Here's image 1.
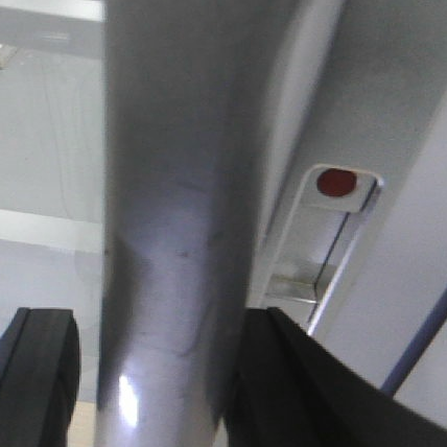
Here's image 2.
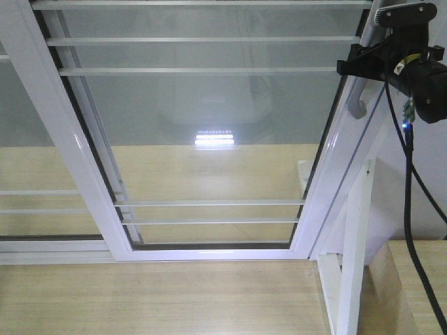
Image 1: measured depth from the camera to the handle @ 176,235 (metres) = 0.070
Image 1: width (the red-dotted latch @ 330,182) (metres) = 0.024
